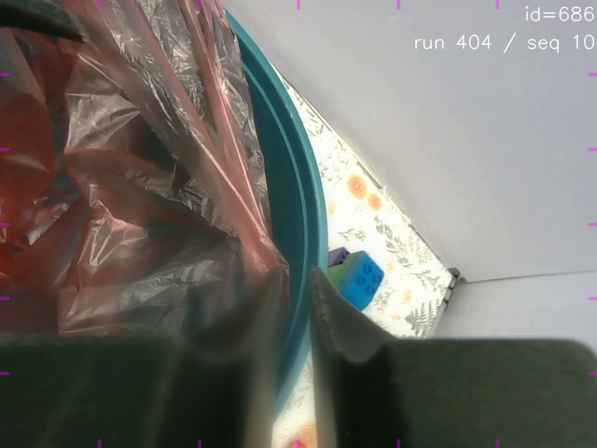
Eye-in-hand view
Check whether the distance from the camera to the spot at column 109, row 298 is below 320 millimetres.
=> Yes
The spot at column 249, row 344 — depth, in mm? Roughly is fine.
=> Maybe 73 millimetres.
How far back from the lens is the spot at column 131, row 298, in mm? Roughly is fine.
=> It's 158 millimetres away.
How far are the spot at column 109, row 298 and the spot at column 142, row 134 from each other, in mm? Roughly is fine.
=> Somewhere around 76 millimetres.
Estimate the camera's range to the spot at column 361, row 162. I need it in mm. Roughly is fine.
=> It's 588 millimetres away.
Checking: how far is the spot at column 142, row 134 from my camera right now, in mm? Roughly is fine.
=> 171 millimetres from the camera.
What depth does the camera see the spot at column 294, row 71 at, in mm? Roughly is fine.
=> It's about 538 millimetres away.
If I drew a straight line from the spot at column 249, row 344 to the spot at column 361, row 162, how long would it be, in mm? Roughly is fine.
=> About 542 millimetres apart.
